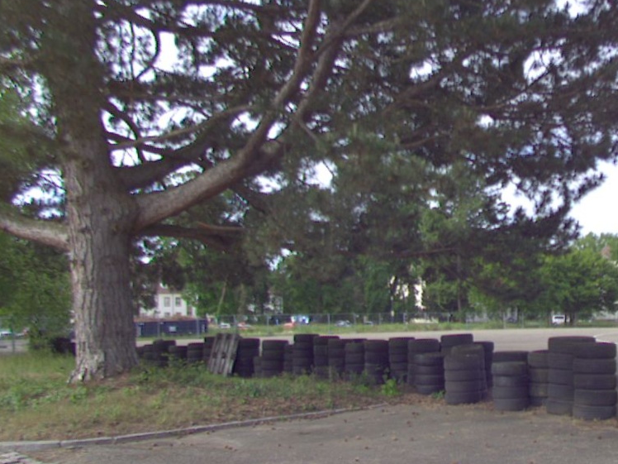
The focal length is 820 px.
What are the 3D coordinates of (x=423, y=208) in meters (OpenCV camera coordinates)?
(1.43, -0.30, 10.37)

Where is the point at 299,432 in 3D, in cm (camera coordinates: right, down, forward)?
(-12, 262, 1122)

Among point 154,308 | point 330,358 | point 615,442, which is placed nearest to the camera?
point 615,442

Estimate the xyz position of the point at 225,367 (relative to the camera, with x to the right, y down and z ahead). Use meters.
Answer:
(-2.05, 3.38, 21.82)

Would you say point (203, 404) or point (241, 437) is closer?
point (241, 437)

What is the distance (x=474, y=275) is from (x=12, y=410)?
26.4 ft

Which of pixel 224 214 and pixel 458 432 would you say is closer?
pixel 458 432

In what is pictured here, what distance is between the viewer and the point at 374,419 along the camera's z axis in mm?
12383

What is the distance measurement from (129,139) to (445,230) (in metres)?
6.86

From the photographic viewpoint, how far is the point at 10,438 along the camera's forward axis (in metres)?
11.1

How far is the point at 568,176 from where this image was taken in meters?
14.1

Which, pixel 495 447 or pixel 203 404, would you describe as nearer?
pixel 495 447

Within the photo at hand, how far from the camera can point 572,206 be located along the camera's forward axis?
16668 mm

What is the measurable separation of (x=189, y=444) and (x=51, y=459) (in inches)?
64.3

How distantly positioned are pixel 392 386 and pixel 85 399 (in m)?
6.45

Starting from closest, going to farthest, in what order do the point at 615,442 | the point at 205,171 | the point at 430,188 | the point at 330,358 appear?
the point at 615,442 → the point at 430,188 → the point at 205,171 → the point at 330,358

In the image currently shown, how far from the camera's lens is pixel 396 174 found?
28.0 ft

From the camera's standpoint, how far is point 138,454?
9388 millimetres

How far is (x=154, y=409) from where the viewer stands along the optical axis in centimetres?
1248

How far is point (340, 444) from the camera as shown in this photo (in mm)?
9936

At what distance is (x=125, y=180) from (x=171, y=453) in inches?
295

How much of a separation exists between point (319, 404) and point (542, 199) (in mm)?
4959

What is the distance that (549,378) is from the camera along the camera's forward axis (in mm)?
12372
